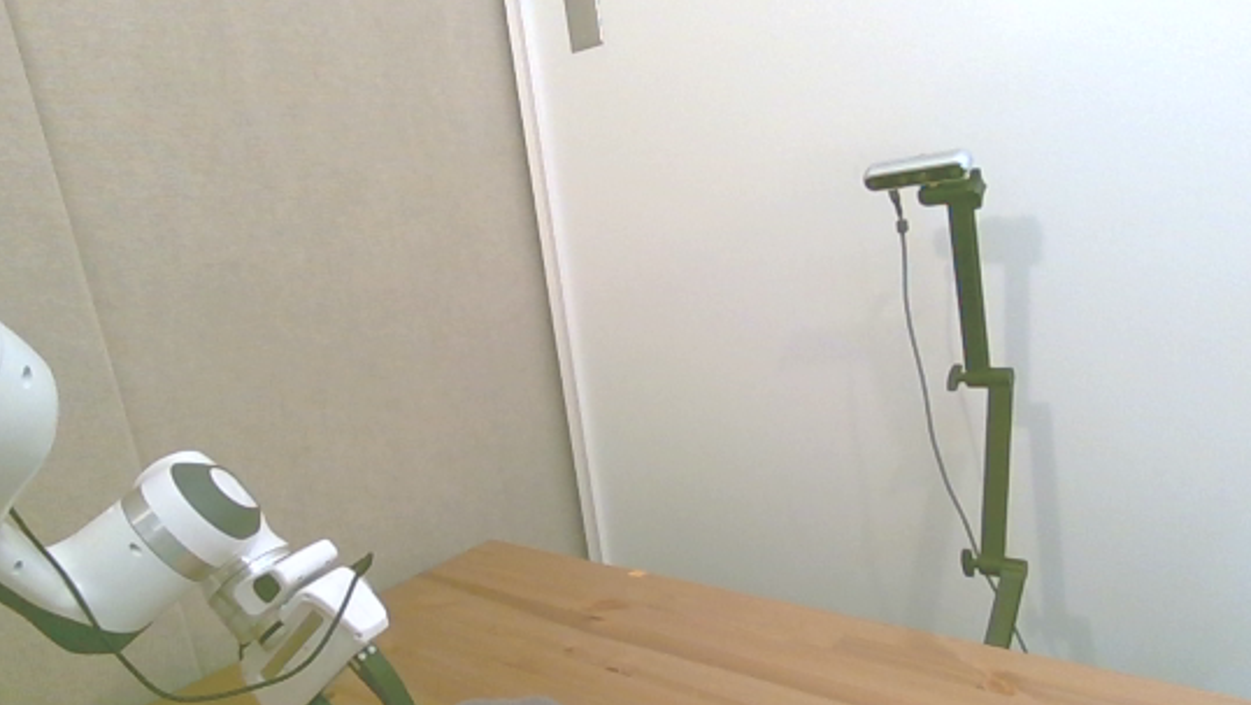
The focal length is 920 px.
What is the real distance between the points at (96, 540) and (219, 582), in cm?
11.7
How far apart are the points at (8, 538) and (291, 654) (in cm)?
26.1
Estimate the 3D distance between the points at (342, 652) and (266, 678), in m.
0.128
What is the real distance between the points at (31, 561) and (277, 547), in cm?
20.8
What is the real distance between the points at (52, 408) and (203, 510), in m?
0.177
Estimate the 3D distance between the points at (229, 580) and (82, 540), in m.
0.124
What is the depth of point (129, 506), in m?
0.745
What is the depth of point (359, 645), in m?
0.817
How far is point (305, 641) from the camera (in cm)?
82.8
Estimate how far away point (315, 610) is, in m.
0.811
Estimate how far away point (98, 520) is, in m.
0.751
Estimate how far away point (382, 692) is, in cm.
81.4
